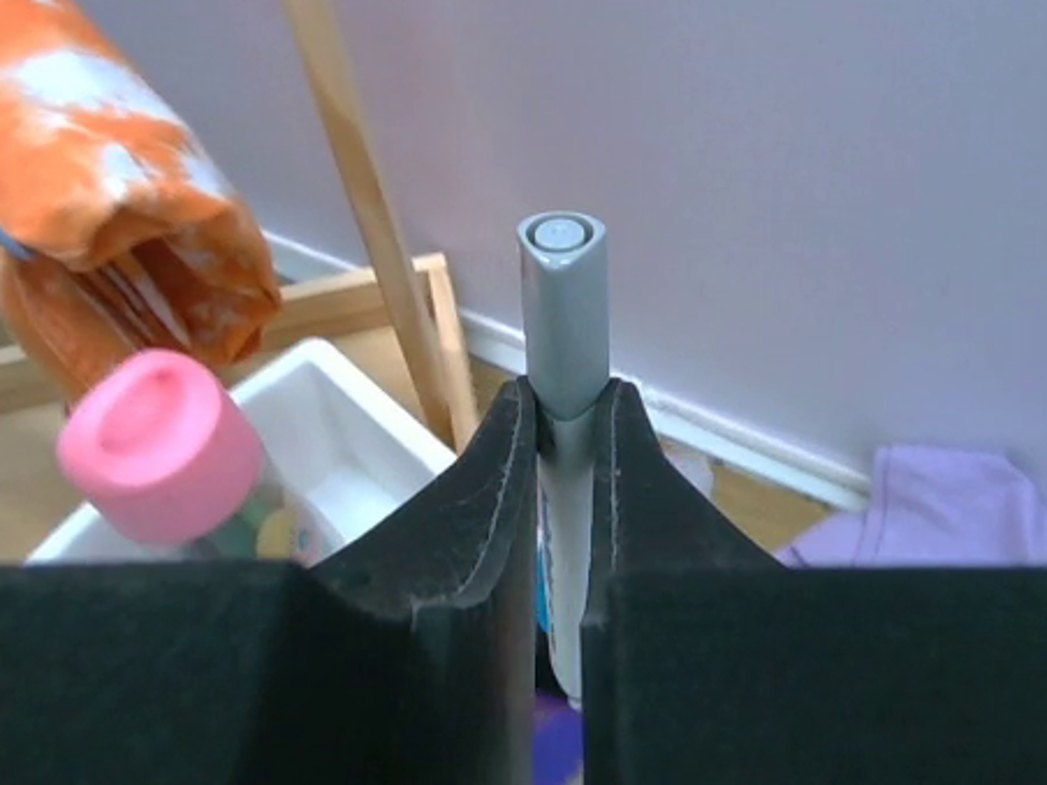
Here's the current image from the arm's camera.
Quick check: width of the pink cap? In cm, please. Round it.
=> Approximately 4 centimetres.
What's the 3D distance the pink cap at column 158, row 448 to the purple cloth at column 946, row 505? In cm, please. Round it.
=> Approximately 43 centimetres.
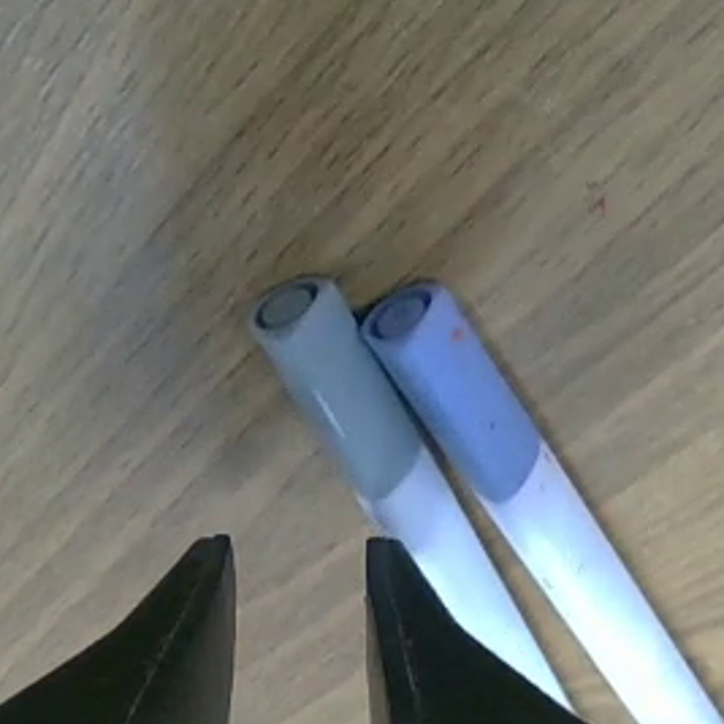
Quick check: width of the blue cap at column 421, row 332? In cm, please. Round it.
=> Approximately 1 centimetre.
